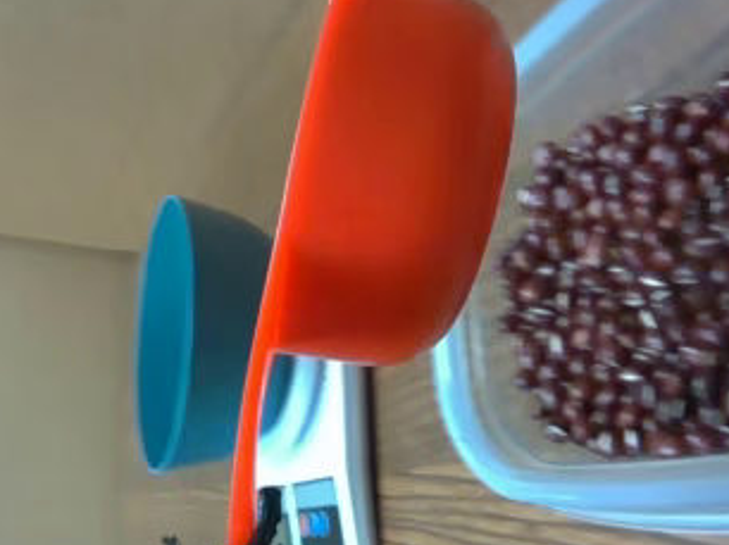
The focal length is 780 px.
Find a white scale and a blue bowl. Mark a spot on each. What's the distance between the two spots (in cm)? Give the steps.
White scale: at (318, 441), depth ≈ 43.2 cm
Blue bowl: at (206, 248), depth ≈ 40.7 cm
Gap in the image plane ≈ 12.2 cm
Depth gap = 43.2 - 40.7 = 2.5 cm
Straight-line distance = √(gap in the image plane² + depth gap²) = √(12.2² + 2.5²) = 12.5 cm
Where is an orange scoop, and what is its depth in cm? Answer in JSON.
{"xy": [401, 141], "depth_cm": 10.0}
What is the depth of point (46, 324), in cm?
120.3
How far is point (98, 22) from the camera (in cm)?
64.5
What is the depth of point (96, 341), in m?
1.236
